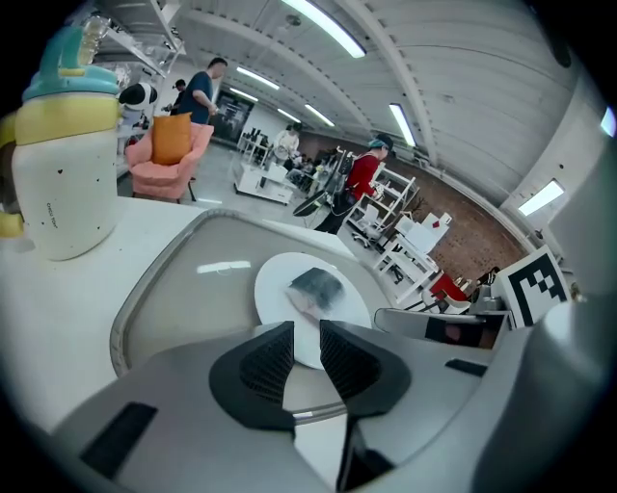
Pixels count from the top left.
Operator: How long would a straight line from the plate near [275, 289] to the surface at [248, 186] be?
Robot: 235.8 centimetres
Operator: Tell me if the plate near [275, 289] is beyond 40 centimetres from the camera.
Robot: no
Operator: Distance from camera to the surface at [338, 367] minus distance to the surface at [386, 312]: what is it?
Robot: -6.6 centimetres
